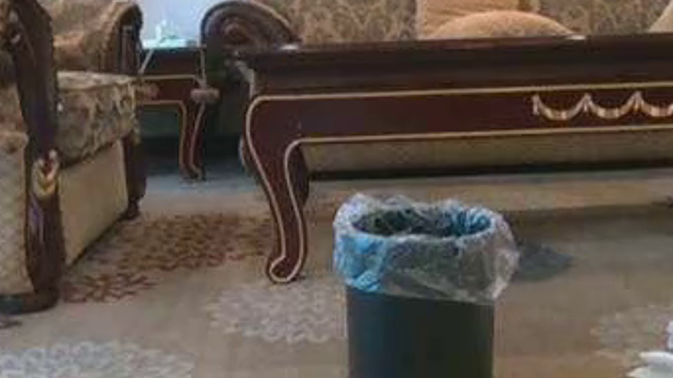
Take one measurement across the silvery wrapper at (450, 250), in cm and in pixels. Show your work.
Actual size ≈ 27.3 cm
Edges: (335, 239), (519, 258)
Size in the image = √((519 - 335)² + (258 - 239)²) = 185 px
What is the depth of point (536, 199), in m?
2.50
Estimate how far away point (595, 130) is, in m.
1.65
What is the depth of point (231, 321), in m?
1.50
